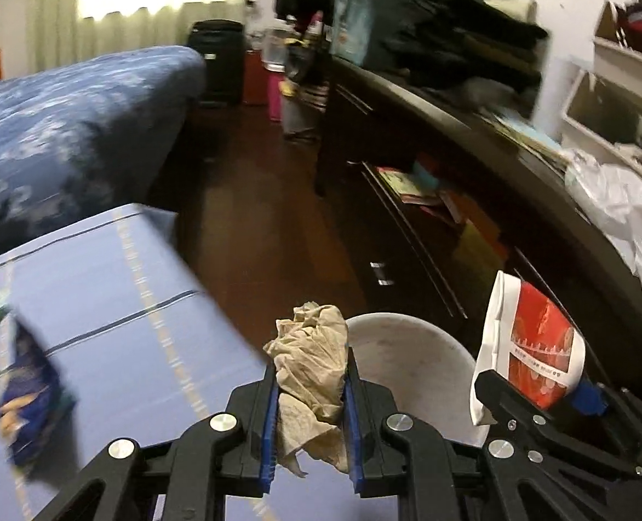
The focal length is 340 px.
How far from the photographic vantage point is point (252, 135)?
6.638 ft

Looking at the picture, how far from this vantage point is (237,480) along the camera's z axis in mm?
62

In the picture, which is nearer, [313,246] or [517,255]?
[517,255]

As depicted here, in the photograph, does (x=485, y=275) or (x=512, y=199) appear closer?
(x=512, y=199)

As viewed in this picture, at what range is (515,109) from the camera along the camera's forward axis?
62.7cm

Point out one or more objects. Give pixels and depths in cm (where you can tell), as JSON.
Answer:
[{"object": "blue table", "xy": [139, 334], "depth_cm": 24.3}, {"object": "blue quilt", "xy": [13, 142]}, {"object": "dark dresser", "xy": [479, 180], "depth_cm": 47.1}, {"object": "white bin", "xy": [410, 350], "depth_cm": 43.4}, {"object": "crumpled tan tissue", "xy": [311, 366], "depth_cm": 9.7}, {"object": "dark blue snack packet", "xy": [32, 383], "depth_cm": 15.5}]

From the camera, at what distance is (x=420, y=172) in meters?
0.915

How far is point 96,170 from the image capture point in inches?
18.99

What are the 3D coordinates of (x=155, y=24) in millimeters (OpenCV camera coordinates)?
(-1361, -2005, 2051)

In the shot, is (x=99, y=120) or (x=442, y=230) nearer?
(x=99, y=120)

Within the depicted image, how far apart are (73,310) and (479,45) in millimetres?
748

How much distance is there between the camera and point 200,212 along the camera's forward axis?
1283 mm

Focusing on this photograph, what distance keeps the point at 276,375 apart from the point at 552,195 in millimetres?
390

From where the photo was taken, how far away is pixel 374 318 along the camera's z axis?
403 millimetres

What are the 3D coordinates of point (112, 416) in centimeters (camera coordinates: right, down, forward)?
(-14.5, 10.8, 18.3)

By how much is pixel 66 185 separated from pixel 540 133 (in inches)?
33.61

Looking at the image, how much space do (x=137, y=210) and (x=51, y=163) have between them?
19.4 centimetres

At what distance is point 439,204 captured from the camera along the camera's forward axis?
2.681 ft
